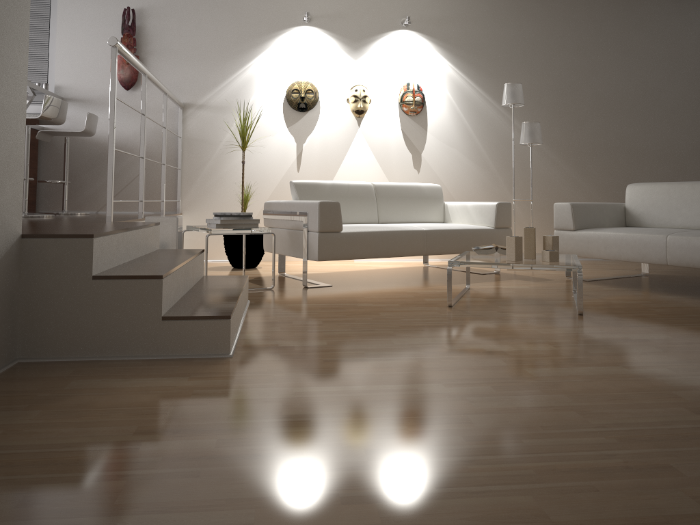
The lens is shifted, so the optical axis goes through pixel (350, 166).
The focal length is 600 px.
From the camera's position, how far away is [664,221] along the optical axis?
4.41m

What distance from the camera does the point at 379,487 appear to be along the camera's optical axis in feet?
3.99

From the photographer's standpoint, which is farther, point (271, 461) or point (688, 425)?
point (688, 425)

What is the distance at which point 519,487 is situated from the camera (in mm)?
1219

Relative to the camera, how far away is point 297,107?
5.78 meters

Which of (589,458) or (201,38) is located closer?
(589,458)

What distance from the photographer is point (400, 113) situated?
593 centimetres

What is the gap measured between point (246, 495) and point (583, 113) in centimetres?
573

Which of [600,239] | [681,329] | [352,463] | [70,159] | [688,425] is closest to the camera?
[352,463]

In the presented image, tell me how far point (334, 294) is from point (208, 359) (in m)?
1.58

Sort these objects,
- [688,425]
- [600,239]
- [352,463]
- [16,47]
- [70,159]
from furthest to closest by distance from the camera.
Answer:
1. [70,159]
2. [600,239]
3. [16,47]
4. [688,425]
5. [352,463]

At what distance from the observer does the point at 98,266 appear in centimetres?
225

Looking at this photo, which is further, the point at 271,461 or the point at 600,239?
the point at 600,239

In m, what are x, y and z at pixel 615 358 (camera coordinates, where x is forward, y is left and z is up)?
(2.23, -0.99, -0.72)

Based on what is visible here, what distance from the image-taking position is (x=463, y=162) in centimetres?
597

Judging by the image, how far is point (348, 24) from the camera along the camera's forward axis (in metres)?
5.92

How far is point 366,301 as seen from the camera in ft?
11.4

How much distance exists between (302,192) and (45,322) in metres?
2.53

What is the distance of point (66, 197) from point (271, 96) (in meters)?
2.02

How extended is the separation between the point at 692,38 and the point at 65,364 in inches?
259

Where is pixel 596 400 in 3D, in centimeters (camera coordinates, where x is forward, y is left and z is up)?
(175, -72, -69)

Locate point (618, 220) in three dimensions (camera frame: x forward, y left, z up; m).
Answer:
(4.64, -2.08, -0.42)

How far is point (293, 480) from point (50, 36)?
5586 millimetres
